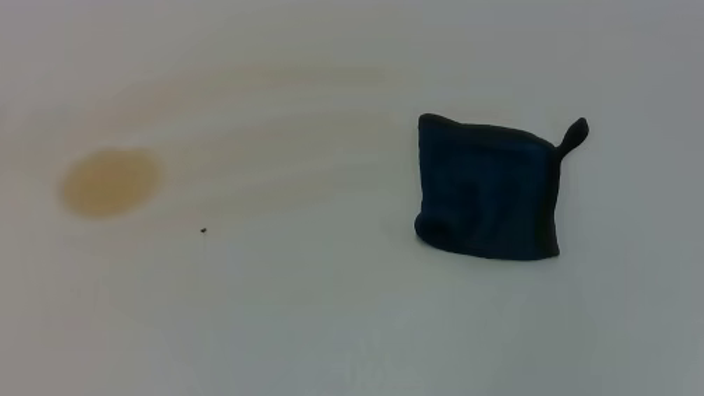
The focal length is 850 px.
the stain at (109, 182) physical width: 0.070 meters
camera range to the stain at (109, 182): 0.616 meters
